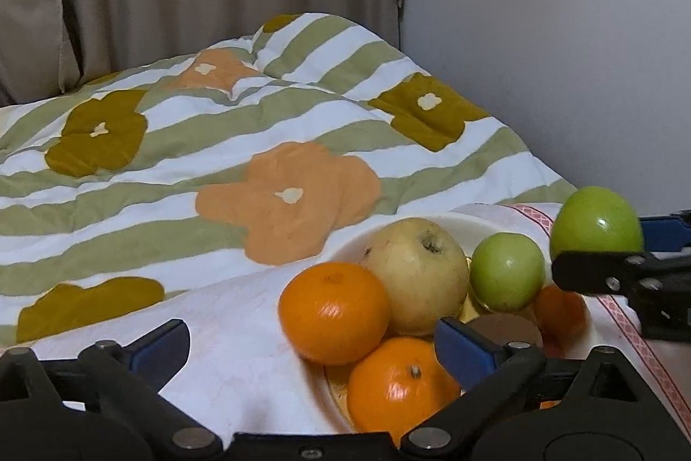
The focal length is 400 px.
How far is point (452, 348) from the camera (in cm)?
12.5
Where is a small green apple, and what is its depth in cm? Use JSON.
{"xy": [506, 271], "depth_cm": 23.1}
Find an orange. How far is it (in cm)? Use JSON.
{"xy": [333, 313], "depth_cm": 19.3}
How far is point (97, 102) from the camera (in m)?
0.78
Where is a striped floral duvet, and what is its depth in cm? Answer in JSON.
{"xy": [156, 181], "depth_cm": 65.7}
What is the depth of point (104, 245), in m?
0.55
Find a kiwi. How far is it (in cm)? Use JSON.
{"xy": [511, 329], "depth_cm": 18.5}
